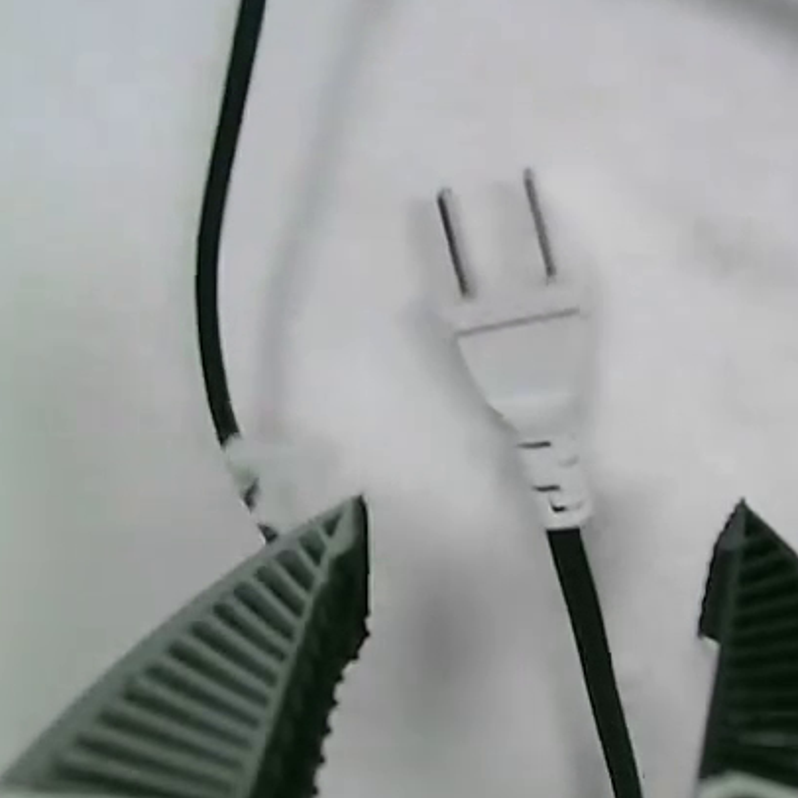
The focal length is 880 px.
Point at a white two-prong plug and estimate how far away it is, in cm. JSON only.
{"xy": [521, 339], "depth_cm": 13.8}
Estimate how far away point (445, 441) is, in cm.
14.7
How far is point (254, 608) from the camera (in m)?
0.10
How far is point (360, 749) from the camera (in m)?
0.17
